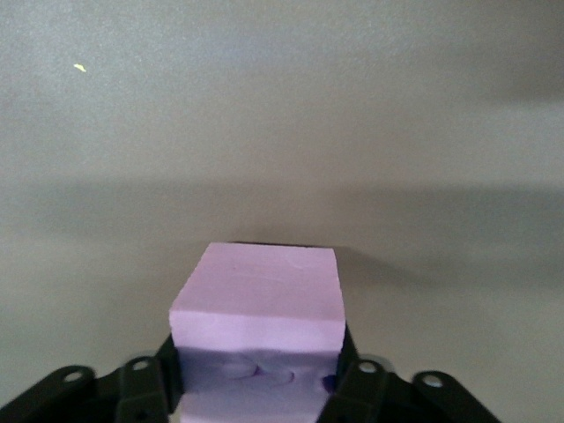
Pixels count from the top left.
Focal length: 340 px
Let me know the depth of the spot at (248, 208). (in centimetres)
17.6cm
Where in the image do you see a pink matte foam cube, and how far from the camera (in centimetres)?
(255, 305), 12.4cm
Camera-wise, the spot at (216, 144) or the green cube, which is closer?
not in this picture
